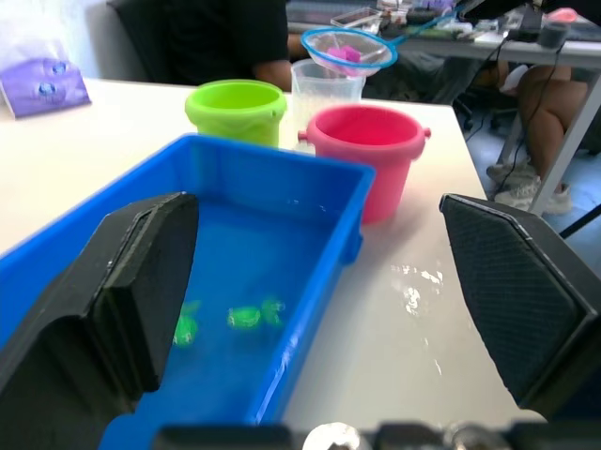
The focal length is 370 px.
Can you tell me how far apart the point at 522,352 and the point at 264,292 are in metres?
0.220

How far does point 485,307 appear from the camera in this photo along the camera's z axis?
7.8cm

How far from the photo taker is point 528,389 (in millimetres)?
66

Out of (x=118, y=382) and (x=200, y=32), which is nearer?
(x=118, y=382)

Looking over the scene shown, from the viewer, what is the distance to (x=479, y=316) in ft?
0.265

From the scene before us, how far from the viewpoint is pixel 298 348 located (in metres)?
0.174

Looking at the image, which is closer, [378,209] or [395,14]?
[378,209]

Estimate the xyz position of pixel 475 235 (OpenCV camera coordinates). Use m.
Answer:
(0.040, 0.003, 0.082)

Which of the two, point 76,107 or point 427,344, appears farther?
point 76,107

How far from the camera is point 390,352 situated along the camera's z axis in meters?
0.250

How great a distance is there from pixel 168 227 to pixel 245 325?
7.48 inches

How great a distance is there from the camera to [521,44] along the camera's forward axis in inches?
38.11

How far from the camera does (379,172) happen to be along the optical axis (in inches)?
12.75

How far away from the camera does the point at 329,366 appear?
23.8cm

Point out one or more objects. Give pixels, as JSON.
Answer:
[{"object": "person", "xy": [554, 103]}]

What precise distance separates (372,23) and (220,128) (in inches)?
37.29

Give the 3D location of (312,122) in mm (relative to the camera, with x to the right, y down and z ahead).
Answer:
(15, -99, 359)
